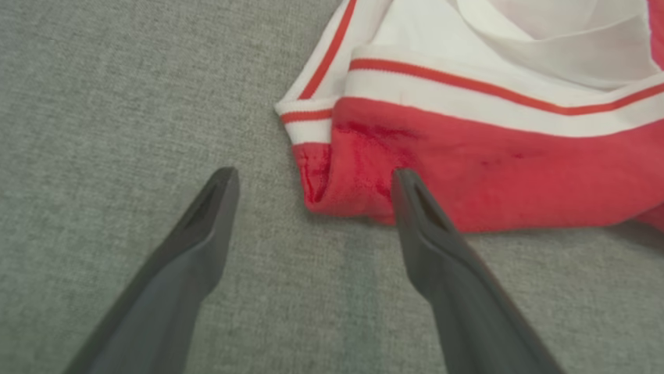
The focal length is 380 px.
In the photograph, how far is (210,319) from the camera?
0.317ft

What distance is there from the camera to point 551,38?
0.515ft

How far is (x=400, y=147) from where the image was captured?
0.12 meters

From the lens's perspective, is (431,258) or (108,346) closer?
(108,346)

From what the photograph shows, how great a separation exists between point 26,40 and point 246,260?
0.313ft

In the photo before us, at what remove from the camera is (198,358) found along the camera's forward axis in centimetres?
9.3

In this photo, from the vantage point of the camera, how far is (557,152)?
13.9 centimetres

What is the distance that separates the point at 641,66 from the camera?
166mm

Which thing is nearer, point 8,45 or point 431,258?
point 431,258

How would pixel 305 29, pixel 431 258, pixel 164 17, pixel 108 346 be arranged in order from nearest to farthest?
pixel 108 346
pixel 431 258
pixel 164 17
pixel 305 29

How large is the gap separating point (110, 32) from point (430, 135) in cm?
10.9

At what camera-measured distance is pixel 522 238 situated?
14.1cm

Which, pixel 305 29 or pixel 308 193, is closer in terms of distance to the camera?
pixel 308 193

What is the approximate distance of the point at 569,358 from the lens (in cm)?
13.0

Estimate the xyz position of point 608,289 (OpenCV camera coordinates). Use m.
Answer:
(0.100, 0.037, 0.146)

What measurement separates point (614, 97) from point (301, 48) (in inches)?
5.23

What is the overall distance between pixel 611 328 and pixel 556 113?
0.08 meters

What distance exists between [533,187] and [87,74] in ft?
0.49

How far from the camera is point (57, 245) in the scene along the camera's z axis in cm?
9.0

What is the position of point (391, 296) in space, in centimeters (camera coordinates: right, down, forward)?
(1.7, 3.2, 11.6)

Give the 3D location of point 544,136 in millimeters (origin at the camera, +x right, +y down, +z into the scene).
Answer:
(73, -18, 136)

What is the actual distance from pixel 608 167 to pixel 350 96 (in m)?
0.10

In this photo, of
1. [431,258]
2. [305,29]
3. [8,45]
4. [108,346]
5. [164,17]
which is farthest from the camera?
[305,29]
